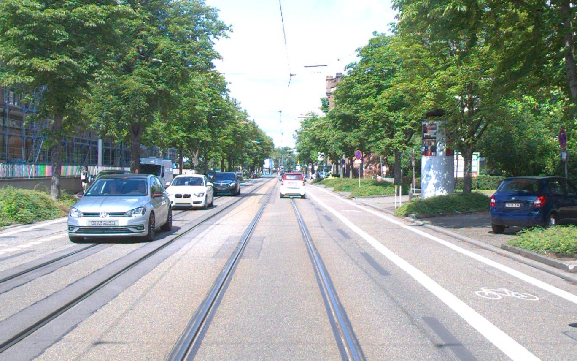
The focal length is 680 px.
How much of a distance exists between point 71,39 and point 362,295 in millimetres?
20366

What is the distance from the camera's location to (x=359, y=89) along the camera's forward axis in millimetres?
47835

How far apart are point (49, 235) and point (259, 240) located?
550cm

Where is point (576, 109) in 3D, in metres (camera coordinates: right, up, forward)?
(6.87, 1.60, 16.17)

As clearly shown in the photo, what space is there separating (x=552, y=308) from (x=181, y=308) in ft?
14.3

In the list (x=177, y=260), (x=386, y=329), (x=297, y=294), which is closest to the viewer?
(x=386, y=329)

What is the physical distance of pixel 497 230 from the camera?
18.4 meters

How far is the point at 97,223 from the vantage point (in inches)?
576

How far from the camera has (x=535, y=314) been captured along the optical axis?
7725 millimetres

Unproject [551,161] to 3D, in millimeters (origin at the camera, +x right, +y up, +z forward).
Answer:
(11764, 788, 30405)

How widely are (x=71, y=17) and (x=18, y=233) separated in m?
10.1

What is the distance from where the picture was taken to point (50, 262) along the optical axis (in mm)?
11339

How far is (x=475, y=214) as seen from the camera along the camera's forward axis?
25.9 metres

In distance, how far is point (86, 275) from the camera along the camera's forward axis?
9828 millimetres

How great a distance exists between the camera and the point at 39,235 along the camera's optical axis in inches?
668

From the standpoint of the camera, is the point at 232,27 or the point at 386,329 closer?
the point at 386,329

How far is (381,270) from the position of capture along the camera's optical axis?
10835 mm

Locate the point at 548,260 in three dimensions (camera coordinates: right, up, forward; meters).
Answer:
(4.67, -1.37, 12.21)

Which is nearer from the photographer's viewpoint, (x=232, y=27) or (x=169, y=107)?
(x=232, y=27)

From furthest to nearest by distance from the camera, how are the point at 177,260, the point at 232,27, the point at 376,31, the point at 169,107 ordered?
the point at 376,31
the point at 169,107
the point at 232,27
the point at 177,260

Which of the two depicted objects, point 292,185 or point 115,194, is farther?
point 292,185

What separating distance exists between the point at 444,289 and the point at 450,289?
8 cm

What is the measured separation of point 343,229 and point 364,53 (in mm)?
29918
